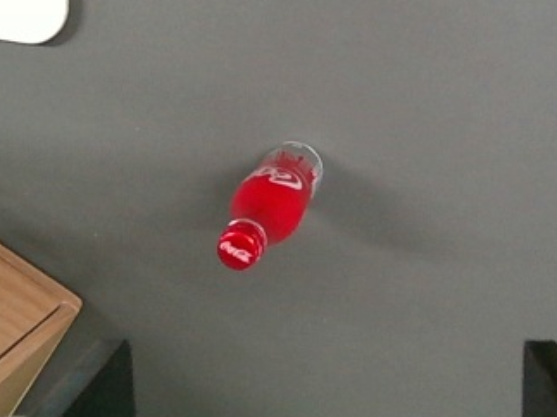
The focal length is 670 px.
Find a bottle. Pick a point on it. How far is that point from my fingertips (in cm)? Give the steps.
Where the fingertips would meet: at (319, 355), depth ≈ 15.5 cm
Bottle: at (271, 202), depth ≈ 47.3 cm
Ahead = object depth − fingertip depth = 47.3 − 15.5 = 31.8 cm
Right of the fingertips ≈ -5.4 cm
Down from the fingertips ≈ 0.1 cm
Straight-line distance = √(ahead² + right² + down²) = √(31.8² + (-5.4)² + 0.1²) = 32.3 cm
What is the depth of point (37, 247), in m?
0.640
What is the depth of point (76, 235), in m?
0.634
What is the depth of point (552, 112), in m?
0.582
